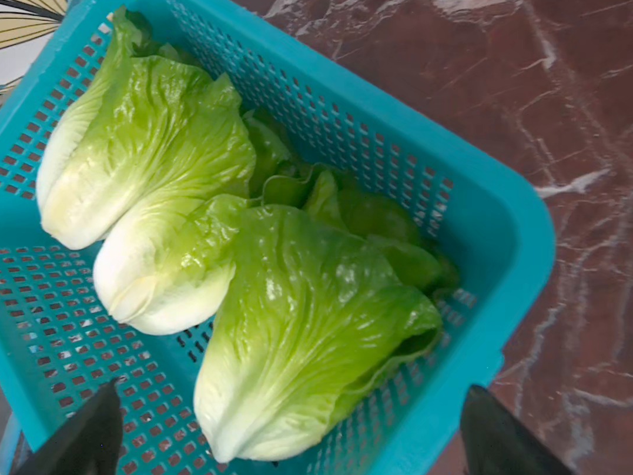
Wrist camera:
Would the gripper still be short of the teal basket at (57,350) after advancing 230 millimeters in the direction it points?
[1] No
[2] Yes
[1]
Is the teal basket to your left, gripper-wise?
[1] No
[2] Yes
[2]
